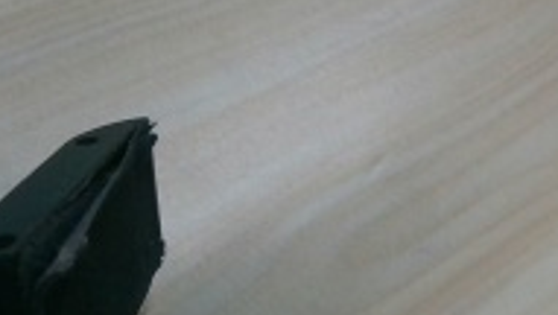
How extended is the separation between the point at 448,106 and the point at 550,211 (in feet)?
0.12

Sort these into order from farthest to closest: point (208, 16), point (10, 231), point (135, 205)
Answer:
point (208, 16) → point (135, 205) → point (10, 231)

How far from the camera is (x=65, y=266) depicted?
2.81 inches

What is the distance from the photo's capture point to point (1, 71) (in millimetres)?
140

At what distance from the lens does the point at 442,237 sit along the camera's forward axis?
5.76 inches

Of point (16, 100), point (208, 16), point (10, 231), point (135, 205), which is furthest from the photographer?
point (208, 16)

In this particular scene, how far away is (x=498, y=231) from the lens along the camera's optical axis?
151mm

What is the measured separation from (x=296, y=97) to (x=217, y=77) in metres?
0.02

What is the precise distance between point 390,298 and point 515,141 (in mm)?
59

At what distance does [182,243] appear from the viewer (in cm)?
13.3

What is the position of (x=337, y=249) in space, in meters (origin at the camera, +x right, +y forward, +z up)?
(0.013, 0.139, -0.020)

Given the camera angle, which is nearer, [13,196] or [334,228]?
[13,196]

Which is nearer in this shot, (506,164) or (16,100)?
(16,100)

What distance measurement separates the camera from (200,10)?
0.16 metres

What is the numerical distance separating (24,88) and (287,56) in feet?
0.20

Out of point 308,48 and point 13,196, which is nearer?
point 13,196

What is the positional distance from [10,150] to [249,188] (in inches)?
1.91

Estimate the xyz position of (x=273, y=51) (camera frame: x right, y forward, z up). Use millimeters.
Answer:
(-1, 159, 27)

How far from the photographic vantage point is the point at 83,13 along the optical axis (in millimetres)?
151

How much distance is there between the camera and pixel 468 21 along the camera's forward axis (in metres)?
0.18

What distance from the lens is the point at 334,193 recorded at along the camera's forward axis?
0.14 metres

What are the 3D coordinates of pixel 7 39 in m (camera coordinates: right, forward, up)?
(-0.059, 0.144, 0.026)

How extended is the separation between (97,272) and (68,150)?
17 millimetres
